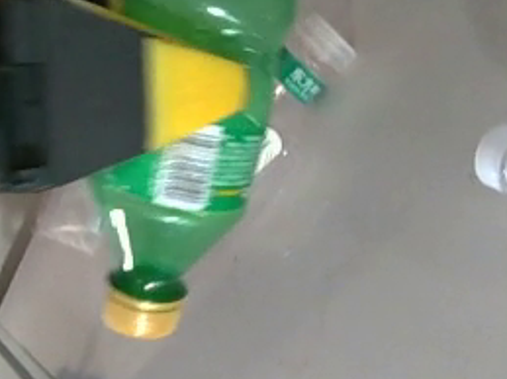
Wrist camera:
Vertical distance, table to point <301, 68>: 3.5 centimeters
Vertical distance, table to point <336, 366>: 0.0 centimeters
